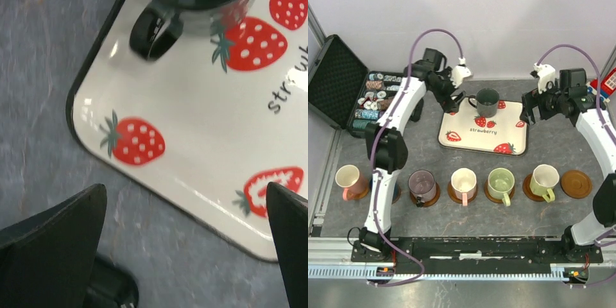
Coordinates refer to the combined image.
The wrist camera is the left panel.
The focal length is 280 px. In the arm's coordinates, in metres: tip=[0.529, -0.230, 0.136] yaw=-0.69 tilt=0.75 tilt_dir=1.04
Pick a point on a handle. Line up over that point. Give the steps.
Handle: at (152, 35)
Spot straight below the gripper: (203, 157)
Offset right in the image: about -0.027 m
Offset up in the image: about 0.091 m
Image right, in the arm's axes = (cos(yaw), sin(yaw)) = (cos(-0.69), sin(-0.69)) = (0.771, -0.637)
Image up, in the arm's axes = (-sin(yaw), cos(yaw)) = (0.637, 0.771)
Move = offset right * image right + offset up * image up = -0.027 * (0.771, -0.637) + 0.091 * (0.637, 0.771) = (0.037, 0.087) m
New position = tip + move = (0.529, -0.230) + (0.037, 0.087) = (0.566, -0.143) m
Length of the move = sqrt(0.037^2 + 0.087^2) = 0.095 m
Lined up before moving (within 0.02 m)? 0.095 >= 0.02, so no
